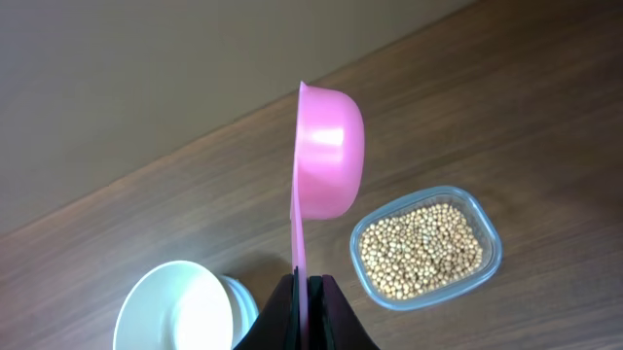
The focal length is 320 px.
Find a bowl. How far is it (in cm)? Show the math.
Location: (440, 194)
Edges: (360, 281), (487, 217)
Apparent size = √((487 − 360)² + (281 − 217)²) = 142 px
True size ≈ 16.0 cm
Depth = focal length × true size / apparent size = 320 × 16.0 / 142 = 36.1 cm
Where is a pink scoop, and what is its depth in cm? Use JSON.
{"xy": [329, 122], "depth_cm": 12.8}
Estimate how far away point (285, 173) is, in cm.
53.1
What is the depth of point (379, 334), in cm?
40.6
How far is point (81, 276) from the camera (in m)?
0.57
